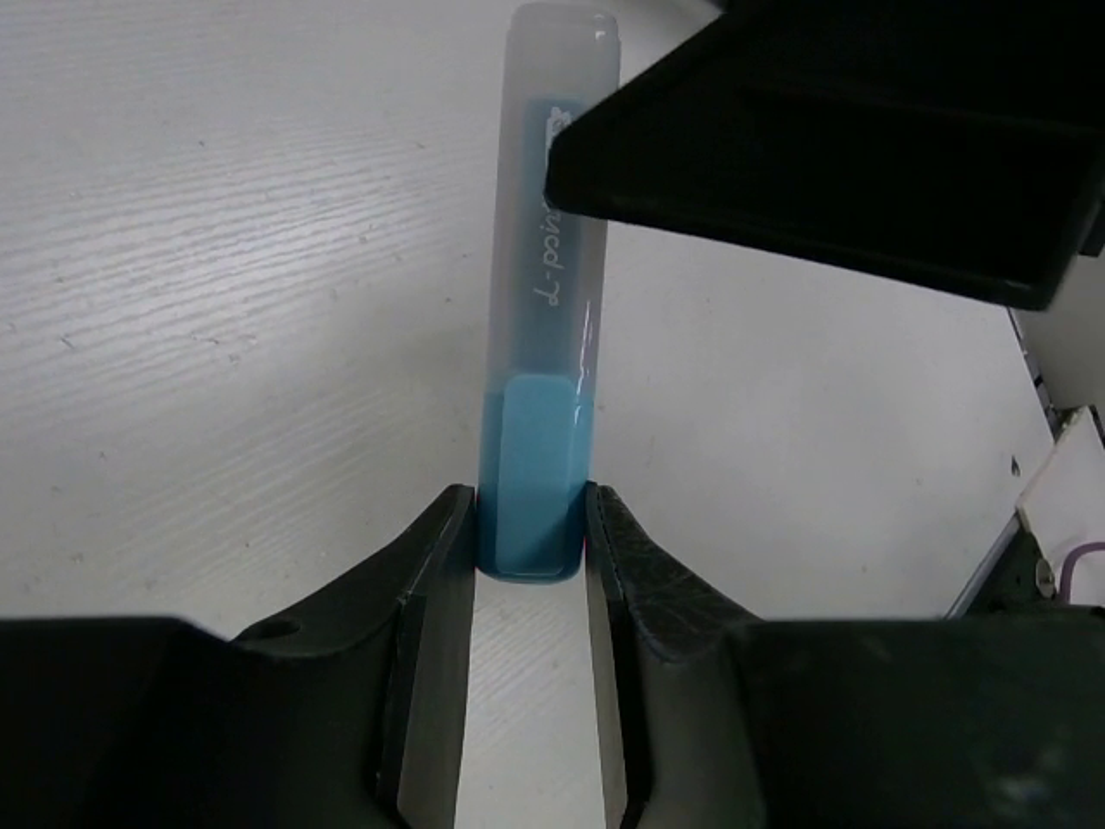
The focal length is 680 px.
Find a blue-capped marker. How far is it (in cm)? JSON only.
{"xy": [561, 47], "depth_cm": 13.4}
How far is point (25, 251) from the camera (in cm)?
19.2
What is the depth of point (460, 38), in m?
0.29
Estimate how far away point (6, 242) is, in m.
0.19
